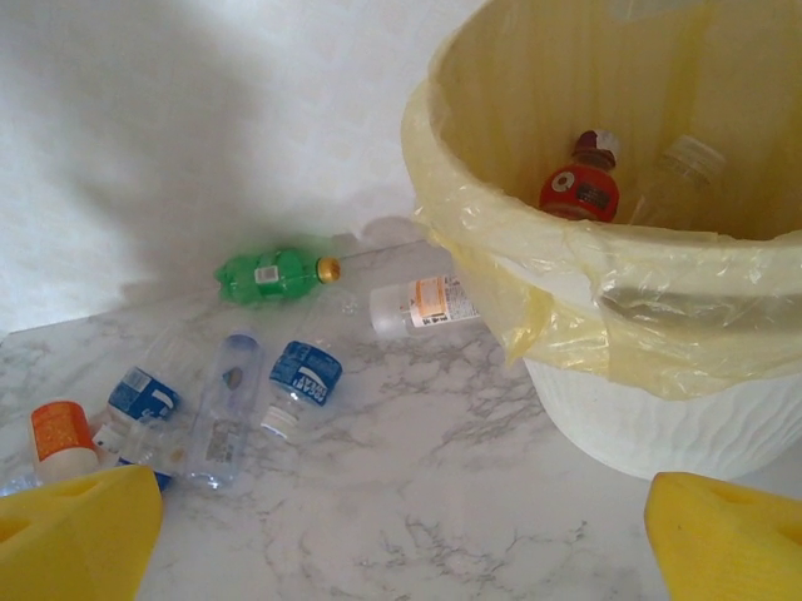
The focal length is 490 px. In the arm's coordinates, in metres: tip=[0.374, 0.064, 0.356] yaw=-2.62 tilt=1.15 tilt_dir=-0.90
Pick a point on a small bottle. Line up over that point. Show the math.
Small bottle: pixel (430, 306)
Where the gripper would land: below the image
Offset right in the image ≈ -0.063 m
Offset up in the image ≈ 0.281 m
Image right, in the arm's axes = (cos(yaw), sin(yaw)) = (cos(-2.62), sin(-2.62)) = (-0.867, -0.498)
Image up, in the arm's axes = (-sin(yaw), cos(yaw)) = (0.498, -0.867)
Move = offset right * image right + offset up * image up = -0.063 * (-0.867, -0.498) + 0.281 * (0.498, -0.867) = (0.195, -0.212) m
New position = tip + move = (0.374, 0.064) + (0.195, -0.212) = (0.569, -0.148) m
Distance to move = sqrt(0.195^2 + (-0.212)^2) = 0.288 m
Already lined up (within 0.02 m)? 0.288 >= 0.02, so no
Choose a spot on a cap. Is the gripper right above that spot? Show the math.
Cap: pixel (277, 420)
Where the gripper would land: below the image
Offset right in the image ≈ -0.223 m
Offset up in the image ≈ 0.187 m
Image right, in the arm's axes = (cos(yaw), sin(yaw)) = (cos(-2.62), sin(-2.62)) = (-0.867, -0.498)
Image up, in the arm's axes = (-sin(yaw), cos(yaw)) = (0.498, -0.867)
Move = offset right * image right + offset up * image up = -0.223 * (-0.867, -0.498) + 0.187 * (0.498, -0.867) = (0.286, -0.051) m
New position = tip + move = (0.374, 0.064) + (0.286, -0.051) = (0.660, 0.013) m
Distance to move = sqrt(0.286^2 + (-0.051)^2) = 0.291 m
Lined up (within 0.02 m)? 0.291 >= 0.02, so no
